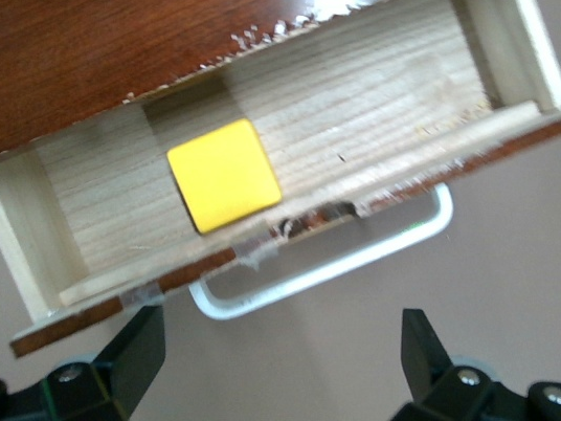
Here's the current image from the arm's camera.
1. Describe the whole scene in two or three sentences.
A wooden drawer with a pale interior is pulled open beneath a reddish-brown top with a chipped edge. A flat yellow object lies inside, and a white handle is on the drawer's worn front. Two black gripper fingers show at the bottom of the view, over a plain greyish surface.
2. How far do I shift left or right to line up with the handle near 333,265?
right 27 mm
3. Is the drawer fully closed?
No, it's open.
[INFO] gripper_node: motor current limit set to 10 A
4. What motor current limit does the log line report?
10 A
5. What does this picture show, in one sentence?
It shows an open wooden drawer holding a yellow rounded-square object, seen from above with black gripper fingers at the lower edge.
